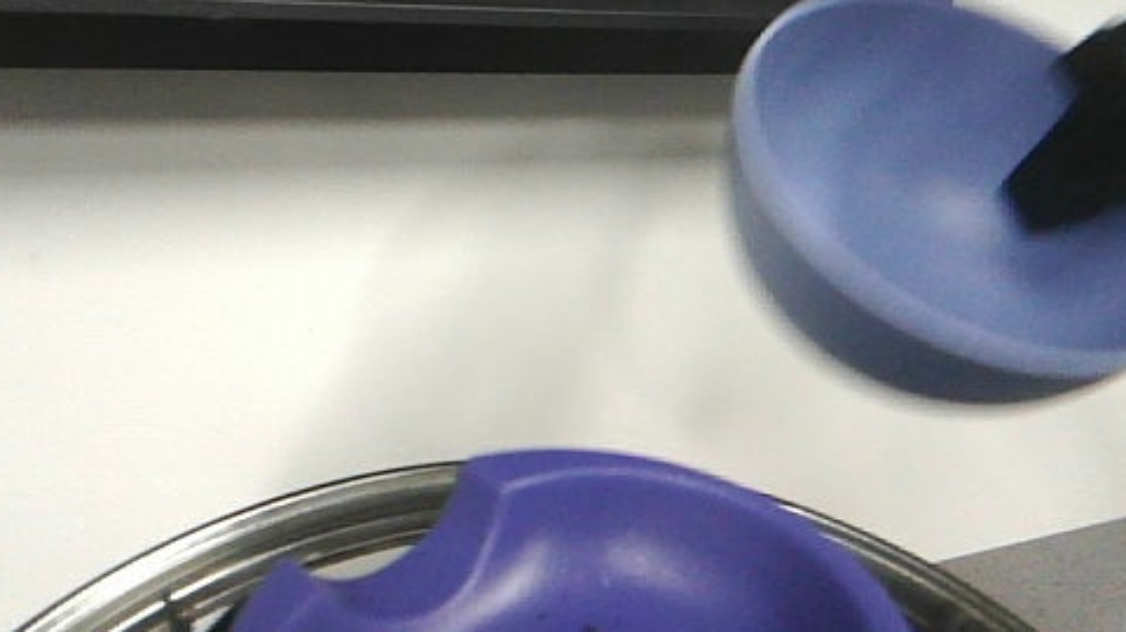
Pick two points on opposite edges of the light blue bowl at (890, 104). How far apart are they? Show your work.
True span ≈ 13.7 cm
Edges: (769, 28), (1110, 375)
Span in the image = √((1110 - 769)² + (375 - 28)²) = 487 px
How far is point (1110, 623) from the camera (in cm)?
65.3
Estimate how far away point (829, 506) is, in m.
0.659
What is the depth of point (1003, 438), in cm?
70.9
